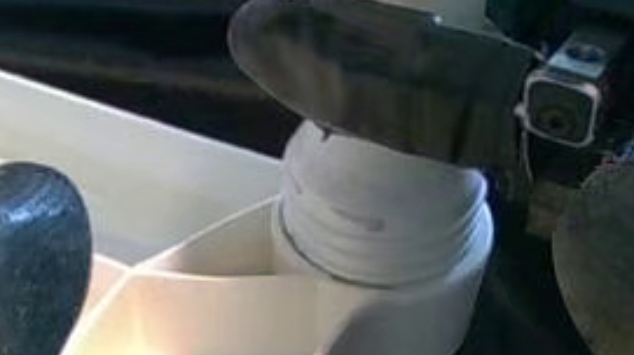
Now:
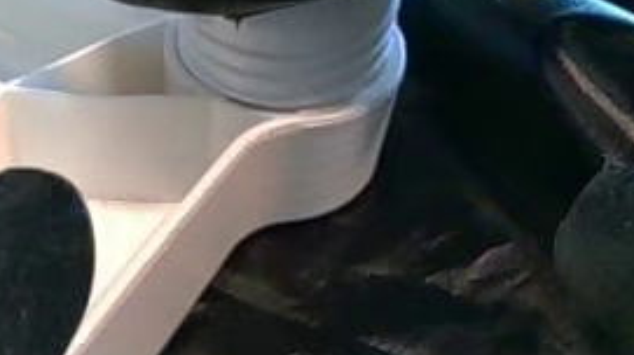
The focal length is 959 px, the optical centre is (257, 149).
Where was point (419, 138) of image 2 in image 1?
[510, 310]
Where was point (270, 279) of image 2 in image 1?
out of view
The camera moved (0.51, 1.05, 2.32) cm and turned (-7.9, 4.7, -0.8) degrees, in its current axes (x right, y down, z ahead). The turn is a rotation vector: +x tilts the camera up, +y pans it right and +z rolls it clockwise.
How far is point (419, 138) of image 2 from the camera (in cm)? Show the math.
Same point in image 1: (510, 310)
Lens distortion: small
Without the rotation = (510, 310) rotated by (7.9, -4.7, 0.8) degrees = (423, 177)
Shift in y = 177 - 138 = 39 px
Pixels from centre = 177 - 149 = 28 px
Depth = (focal length * move down - pixels from centre * move ahead) / shift = (959 * 1.05 - 28 * 2.32) / 39 = (1006.95 - 64.96) / 39 = 941.99 / 39 = 24.2 cm
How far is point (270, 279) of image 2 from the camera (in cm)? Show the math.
Same point in image 1: out of view, so can't triangulate
Depth ≈ 20.8 cm
